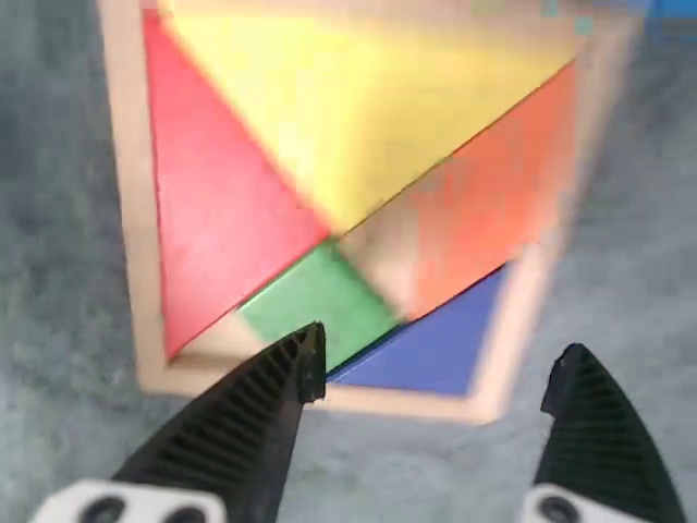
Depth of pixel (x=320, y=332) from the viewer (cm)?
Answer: approx. 12.3 centimeters
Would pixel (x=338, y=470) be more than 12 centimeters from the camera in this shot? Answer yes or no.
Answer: yes
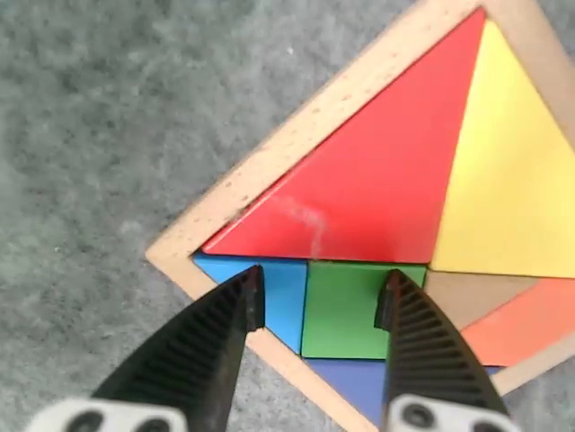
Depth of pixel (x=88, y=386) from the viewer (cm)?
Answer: approx. 15.4 centimeters
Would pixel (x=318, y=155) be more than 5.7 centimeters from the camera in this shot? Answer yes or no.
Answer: yes
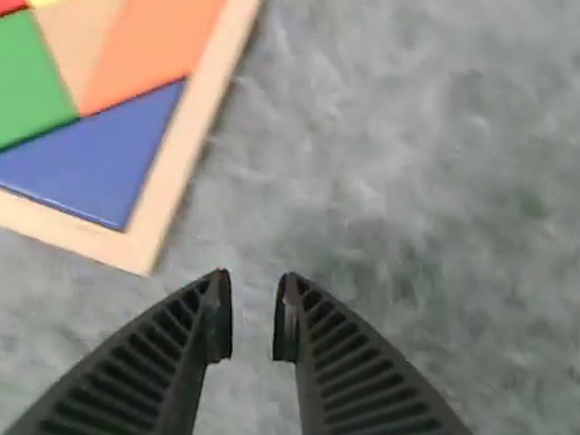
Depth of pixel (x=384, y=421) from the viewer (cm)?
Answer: approx. 8.9 centimeters
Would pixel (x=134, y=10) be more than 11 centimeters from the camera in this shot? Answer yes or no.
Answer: yes
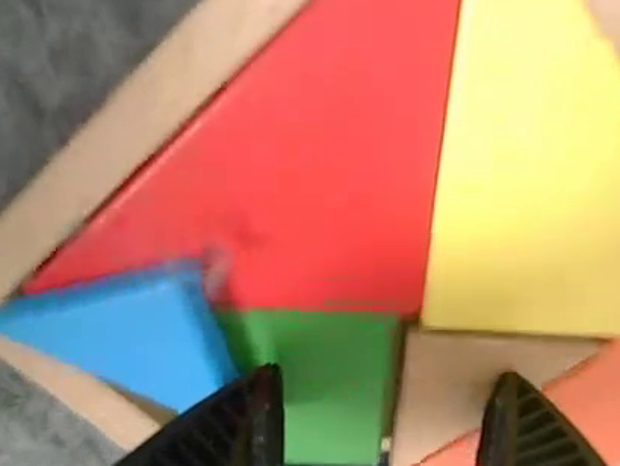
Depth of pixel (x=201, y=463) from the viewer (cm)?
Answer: approx. 9.9 centimeters
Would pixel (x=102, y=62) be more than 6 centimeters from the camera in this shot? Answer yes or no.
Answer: yes
